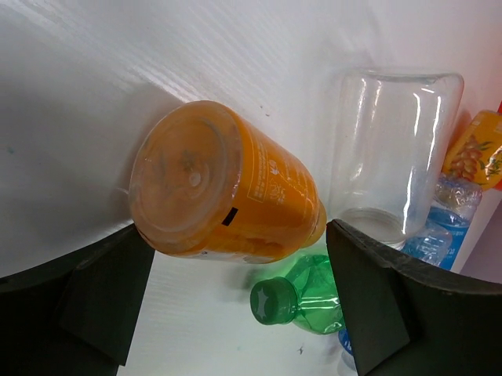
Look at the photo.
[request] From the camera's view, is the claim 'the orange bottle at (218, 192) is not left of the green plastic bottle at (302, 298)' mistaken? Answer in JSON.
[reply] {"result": "yes"}
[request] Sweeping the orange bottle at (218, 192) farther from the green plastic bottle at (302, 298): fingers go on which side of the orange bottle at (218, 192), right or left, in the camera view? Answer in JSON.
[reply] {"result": "right"}
